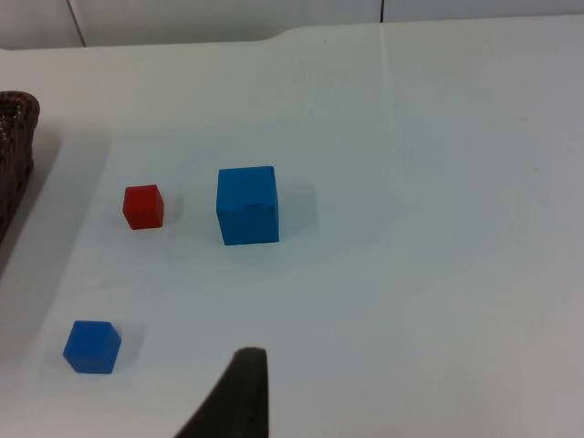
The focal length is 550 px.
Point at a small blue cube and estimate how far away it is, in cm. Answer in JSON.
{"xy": [90, 345], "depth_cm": 41.3}
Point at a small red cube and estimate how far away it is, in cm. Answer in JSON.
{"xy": [143, 206], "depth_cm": 50.1}
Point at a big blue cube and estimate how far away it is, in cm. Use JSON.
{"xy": [247, 205], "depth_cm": 46.4}
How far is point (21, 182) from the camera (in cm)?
53.3
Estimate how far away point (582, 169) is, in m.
0.536
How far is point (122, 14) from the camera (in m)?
0.726
